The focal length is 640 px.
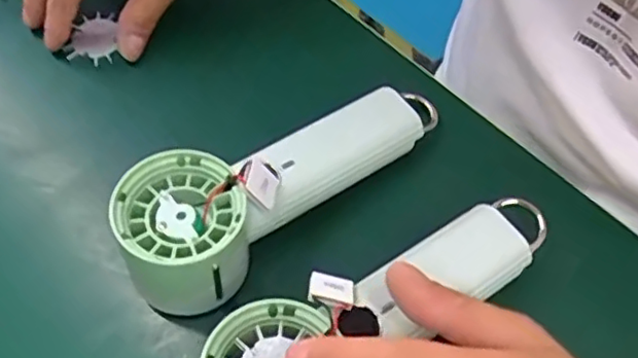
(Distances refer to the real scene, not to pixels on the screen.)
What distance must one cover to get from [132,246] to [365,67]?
8.08 inches

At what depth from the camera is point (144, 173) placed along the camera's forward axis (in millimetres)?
312

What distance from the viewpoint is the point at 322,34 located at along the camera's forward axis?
0.429 m

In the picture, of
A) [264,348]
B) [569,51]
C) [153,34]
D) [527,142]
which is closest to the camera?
[264,348]

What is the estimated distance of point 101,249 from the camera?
36.0cm

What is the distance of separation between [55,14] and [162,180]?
166mm

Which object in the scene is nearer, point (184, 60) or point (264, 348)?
point (264, 348)

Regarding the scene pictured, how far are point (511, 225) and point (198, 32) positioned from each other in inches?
9.37

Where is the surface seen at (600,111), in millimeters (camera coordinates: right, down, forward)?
(142, -34, 324)

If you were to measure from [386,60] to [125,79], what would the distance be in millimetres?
174

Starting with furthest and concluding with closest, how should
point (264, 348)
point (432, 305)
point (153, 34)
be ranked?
point (153, 34)
point (264, 348)
point (432, 305)

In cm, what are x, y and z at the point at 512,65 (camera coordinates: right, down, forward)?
(11.8, -6.9, 39.0)

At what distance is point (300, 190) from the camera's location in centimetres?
33.5

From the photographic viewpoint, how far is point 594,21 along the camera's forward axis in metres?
0.313

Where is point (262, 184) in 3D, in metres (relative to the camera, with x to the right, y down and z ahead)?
(-0.027, 0.003, 0.313)

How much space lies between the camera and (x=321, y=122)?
0.359 metres

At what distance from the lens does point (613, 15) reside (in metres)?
0.308

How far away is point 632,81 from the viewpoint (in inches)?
12.15

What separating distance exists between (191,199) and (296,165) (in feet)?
0.191

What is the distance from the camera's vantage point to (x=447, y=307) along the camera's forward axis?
24.6 cm

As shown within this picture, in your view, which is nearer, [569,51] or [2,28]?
[569,51]
